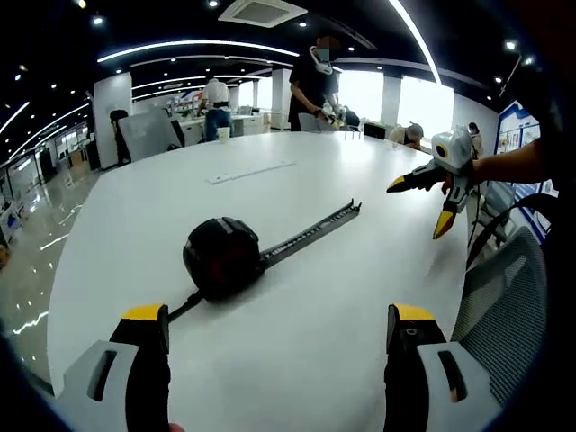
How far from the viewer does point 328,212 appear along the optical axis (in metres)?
0.382

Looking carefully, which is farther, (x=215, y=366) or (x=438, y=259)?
(x=438, y=259)

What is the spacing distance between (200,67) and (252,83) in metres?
1.980

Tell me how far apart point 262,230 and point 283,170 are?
31.3cm

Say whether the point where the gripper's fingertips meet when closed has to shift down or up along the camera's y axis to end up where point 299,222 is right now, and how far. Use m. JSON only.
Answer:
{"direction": "up", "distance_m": 0.046}

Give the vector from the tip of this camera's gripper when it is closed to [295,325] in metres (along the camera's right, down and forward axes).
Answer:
(0.010, 0.063, 0.069)

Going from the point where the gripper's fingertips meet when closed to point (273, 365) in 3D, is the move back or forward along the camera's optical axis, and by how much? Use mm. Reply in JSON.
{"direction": "forward", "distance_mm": 28}

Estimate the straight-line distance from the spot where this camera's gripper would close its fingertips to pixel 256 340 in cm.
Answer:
9.5

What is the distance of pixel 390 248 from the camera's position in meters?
0.290

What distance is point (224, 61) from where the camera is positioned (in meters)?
4.176

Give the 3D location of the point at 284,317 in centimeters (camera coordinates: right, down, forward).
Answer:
(0.1, 11.6, 19.4)

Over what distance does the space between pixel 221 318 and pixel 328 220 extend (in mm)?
240

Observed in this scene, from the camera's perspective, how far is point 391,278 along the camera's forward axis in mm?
236

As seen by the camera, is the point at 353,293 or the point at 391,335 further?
the point at 353,293

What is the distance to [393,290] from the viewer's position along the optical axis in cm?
21.8

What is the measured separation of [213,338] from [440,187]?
2.940 feet

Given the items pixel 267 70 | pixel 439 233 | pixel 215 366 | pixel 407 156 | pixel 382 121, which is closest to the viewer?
pixel 215 366

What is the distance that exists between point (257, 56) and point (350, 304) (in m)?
6.018

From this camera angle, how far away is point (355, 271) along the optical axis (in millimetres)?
251

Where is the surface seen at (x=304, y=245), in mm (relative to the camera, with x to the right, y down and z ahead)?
(33, 46, 291)

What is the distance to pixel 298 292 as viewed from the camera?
224mm

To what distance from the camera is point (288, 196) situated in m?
0.434

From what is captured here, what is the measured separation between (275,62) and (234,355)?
20.707ft

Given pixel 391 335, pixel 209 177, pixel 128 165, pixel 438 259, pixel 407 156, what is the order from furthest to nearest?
pixel 407 156
pixel 128 165
pixel 209 177
pixel 438 259
pixel 391 335

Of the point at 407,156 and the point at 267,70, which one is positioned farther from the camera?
the point at 267,70

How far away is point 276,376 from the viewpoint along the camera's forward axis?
0.134m

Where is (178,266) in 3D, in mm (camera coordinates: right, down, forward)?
(-157, 76, 243)
